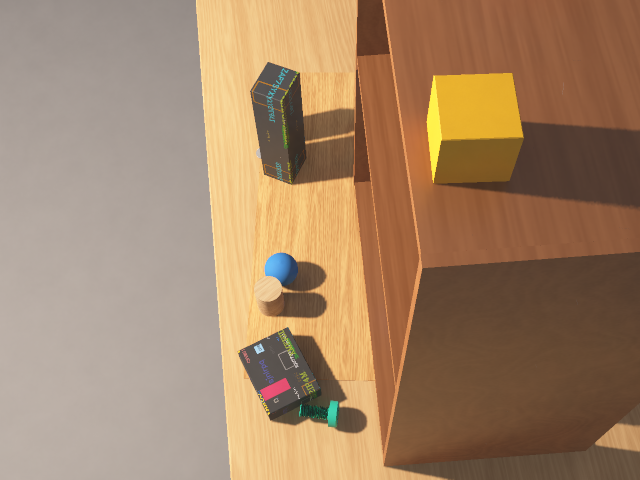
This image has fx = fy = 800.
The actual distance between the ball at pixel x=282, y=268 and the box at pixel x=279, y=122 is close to 0.180m.
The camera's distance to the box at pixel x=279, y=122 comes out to 0.980m.
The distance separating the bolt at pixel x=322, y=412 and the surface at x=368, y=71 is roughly 0.391m.
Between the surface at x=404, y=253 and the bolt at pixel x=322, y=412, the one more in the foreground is the surface at x=404, y=253.
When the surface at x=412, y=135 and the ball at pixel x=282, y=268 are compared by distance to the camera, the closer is the surface at x=412, y=135.
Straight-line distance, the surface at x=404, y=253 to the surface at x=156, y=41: 1.624m.
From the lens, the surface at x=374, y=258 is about 1.037m away.
